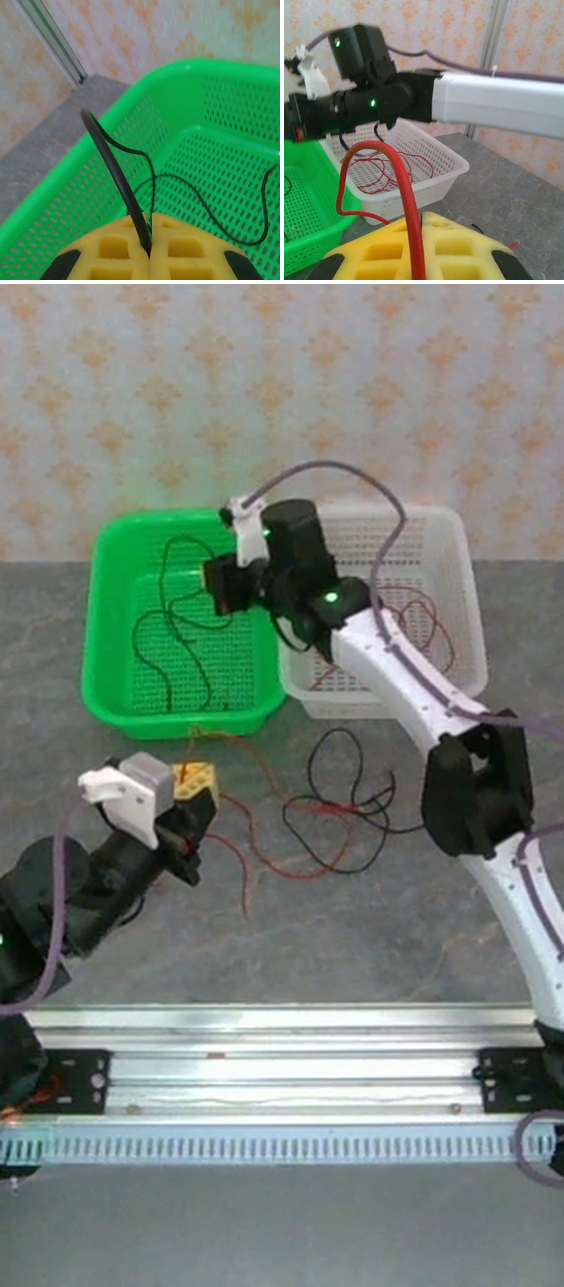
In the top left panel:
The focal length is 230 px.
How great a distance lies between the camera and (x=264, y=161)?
0.267 meters

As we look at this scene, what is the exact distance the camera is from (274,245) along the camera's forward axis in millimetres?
214

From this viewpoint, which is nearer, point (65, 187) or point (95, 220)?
point (65, 187)

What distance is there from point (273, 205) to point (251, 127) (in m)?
0.092

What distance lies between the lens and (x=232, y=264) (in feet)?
0.186

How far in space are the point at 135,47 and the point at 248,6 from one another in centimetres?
19.5

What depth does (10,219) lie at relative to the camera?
0.227 metres

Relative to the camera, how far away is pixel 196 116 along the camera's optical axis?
0.320 m

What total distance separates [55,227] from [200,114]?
0.223 meters

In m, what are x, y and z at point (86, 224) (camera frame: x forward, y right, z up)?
(0.272, -0.061, -0.098)

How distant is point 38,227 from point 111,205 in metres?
0.085

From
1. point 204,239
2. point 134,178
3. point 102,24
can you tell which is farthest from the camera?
point 102,24

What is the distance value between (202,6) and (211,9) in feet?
0.035

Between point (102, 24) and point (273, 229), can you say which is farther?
point (102, 24)

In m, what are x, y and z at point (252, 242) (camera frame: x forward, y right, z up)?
(0.221, 0.110, -0.100)

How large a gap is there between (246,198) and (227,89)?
12.5 cm

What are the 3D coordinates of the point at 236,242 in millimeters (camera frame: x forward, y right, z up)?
(227, 96, -102)

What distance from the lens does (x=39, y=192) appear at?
23.5cm

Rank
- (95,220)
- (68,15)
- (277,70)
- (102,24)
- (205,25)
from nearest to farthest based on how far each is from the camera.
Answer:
1. (277,70)
2. (205,25)
3. (95,220)
4. (102,24)
5. (68,15)

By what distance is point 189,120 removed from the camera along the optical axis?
0.326 meters

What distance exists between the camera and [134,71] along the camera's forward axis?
0.424 m

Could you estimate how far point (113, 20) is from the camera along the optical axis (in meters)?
0.355

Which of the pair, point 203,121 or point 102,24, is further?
point 102,24
